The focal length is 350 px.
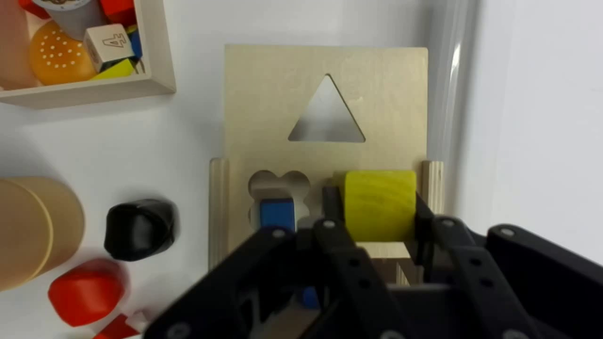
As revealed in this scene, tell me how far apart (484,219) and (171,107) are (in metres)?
0.288

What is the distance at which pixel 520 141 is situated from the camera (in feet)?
0.771

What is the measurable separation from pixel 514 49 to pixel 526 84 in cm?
2.5

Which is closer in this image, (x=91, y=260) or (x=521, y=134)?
(x=521, y=134)

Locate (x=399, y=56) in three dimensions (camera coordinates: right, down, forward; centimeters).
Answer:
(6.0, -7.3, 22.0)

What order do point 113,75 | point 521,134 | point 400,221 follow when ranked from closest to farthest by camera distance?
point 400,221 → point 521,134 → point 113,75

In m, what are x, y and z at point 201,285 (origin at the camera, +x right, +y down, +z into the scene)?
(-0.028, 0.031, 0.095)

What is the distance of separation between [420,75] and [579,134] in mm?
121

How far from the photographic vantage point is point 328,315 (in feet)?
0.286

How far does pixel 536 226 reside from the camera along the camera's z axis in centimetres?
23.8

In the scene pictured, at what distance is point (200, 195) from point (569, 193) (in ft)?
0.996

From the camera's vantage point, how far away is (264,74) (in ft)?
0.695

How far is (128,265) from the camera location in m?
0.340

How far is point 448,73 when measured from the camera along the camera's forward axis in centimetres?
24.1

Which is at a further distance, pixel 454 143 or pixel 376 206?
pixel 454 143

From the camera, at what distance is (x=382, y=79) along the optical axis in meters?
0.220

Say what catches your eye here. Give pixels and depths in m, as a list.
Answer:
- red block (86,291): 0.300 m
- yellow block (380,206): 0.148 m
- blue block (277,214): 0.302 m
- box (264,108): 0.212 m
- black block (140,229): 0.296 m

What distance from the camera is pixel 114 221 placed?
0.295 m
